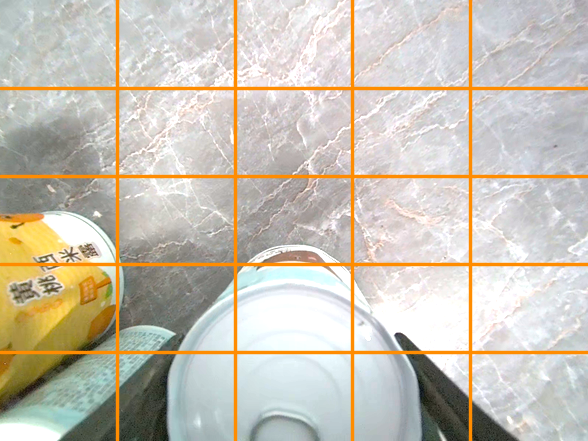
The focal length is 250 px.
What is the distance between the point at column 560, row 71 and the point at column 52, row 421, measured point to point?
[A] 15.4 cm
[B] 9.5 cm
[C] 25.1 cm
C
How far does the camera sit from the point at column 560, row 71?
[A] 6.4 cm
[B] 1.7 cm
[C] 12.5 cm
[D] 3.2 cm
C
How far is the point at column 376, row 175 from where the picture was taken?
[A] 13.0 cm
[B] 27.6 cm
A
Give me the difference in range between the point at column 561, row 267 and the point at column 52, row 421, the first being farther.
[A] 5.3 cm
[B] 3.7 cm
A
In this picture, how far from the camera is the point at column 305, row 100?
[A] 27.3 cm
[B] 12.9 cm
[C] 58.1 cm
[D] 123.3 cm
B
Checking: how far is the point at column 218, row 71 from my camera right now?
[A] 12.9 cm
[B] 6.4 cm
A
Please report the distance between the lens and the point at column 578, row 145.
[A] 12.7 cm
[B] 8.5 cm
A
